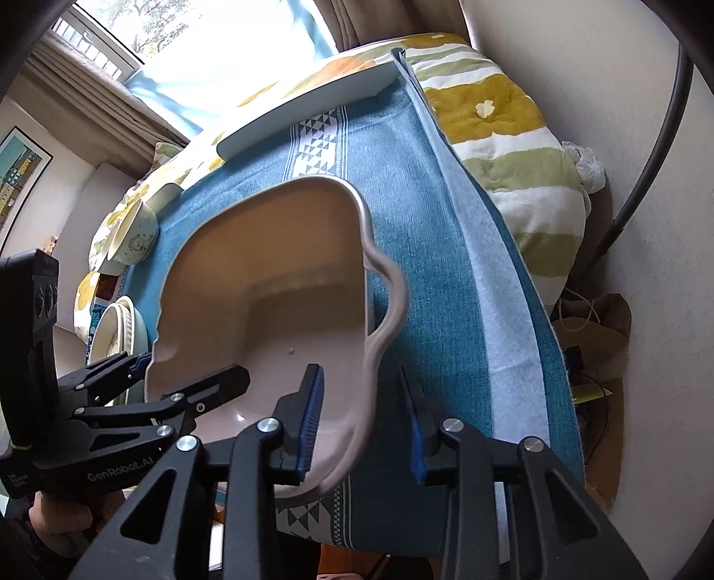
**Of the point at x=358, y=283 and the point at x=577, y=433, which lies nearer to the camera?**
the point at x=577, y=433

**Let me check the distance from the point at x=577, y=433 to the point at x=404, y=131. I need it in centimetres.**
22.9 cm

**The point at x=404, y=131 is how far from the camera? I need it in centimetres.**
19.2 cm

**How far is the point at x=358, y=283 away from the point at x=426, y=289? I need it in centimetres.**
3.7 cm

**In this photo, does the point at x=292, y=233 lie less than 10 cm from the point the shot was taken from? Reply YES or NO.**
NO

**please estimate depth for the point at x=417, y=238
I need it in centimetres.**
15.4 cm

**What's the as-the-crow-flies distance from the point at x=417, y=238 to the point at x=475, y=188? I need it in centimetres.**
5.2 cm

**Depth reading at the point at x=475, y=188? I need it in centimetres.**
10.6 cm

